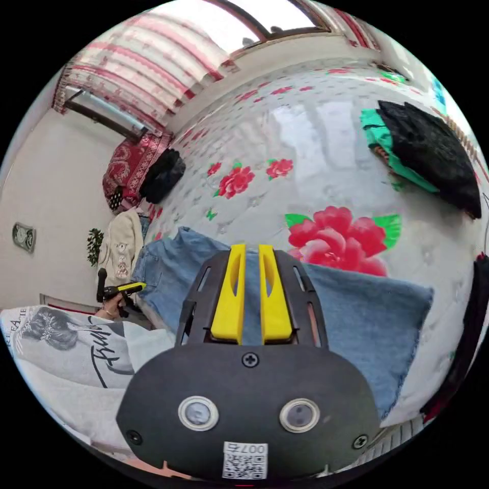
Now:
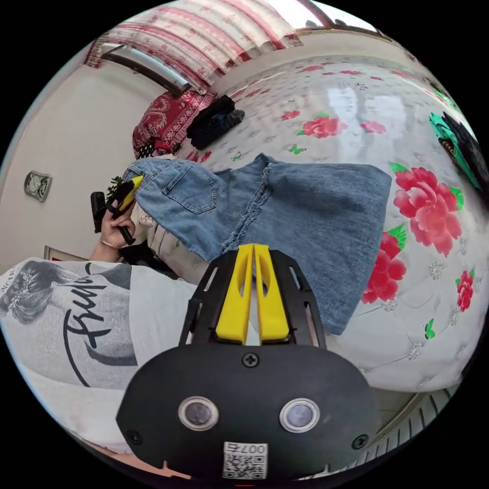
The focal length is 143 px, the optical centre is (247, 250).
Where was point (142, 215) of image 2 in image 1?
[117, 271]
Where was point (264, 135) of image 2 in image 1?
[193, 195]
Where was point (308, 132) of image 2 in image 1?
[222, 191]
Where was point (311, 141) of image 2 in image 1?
[222, 203]
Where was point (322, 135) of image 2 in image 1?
[231, 194]
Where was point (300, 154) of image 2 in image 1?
[212, 220]
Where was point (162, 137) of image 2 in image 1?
[127, 185]
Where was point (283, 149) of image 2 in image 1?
[203, 214]
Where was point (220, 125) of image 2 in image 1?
[165, 183]
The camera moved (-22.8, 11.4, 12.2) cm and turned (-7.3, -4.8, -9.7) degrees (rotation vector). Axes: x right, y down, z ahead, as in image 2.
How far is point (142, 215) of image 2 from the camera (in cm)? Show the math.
Same point in image 1: (117, 271)
Lens distortion: too large to triangulate
Depth by eye: about 74.9 cm
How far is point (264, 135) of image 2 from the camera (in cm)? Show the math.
Same point in image 1: (193, 195)
Lens distortion: too large to triangulate
Depth by eye: about 50.3 cm
